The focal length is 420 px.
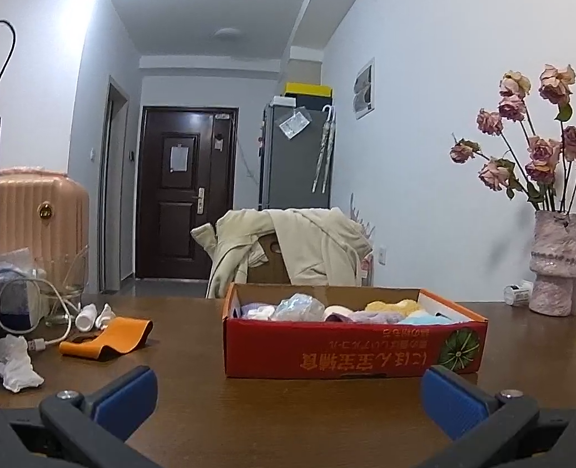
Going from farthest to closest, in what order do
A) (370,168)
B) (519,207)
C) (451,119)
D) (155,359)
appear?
(370,168)
(451,119)
(519,207)
(155,359)

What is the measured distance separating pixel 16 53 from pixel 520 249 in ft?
11.14

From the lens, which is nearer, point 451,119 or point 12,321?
point 12,321

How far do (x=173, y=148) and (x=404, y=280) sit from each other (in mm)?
3740

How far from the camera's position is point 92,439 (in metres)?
0.07

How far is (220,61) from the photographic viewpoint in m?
4.58

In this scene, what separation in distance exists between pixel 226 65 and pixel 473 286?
416.6 centimetres

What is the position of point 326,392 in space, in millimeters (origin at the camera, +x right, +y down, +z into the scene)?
(41, 169, 423)

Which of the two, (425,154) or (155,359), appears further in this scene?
(425,154)

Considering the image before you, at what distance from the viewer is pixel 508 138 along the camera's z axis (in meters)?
1.12

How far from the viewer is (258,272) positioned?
54.16 inches

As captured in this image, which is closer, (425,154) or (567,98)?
(567,98)

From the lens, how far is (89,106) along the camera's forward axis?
296.5 centimetres

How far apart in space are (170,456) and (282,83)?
4442 mm

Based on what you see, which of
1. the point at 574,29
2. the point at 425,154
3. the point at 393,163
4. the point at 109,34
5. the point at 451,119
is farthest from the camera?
the point at 109,34

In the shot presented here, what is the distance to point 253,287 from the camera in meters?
0.67

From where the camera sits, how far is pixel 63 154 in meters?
2.59

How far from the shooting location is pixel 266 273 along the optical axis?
4.532 ft

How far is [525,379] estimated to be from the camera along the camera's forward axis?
1.473 feet

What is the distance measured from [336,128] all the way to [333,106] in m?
0.22

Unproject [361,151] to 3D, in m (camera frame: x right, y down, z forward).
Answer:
(0.474, -0.542, 2.651)

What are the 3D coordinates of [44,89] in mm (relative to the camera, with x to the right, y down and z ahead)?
(-1766, -1086, 2526)

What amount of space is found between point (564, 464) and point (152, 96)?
5.27 meters
